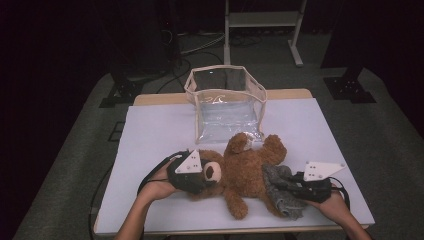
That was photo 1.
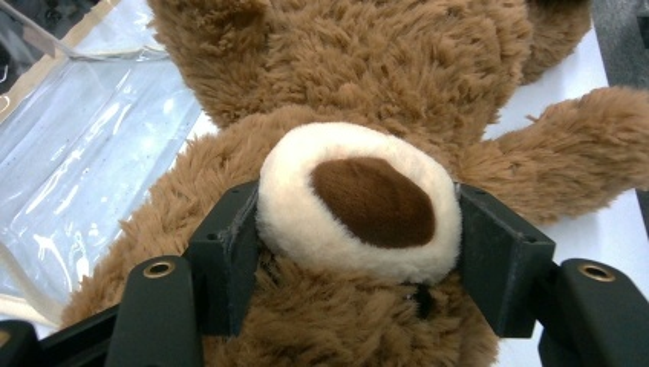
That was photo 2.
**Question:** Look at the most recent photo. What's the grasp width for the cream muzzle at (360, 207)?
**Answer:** 2.2 in

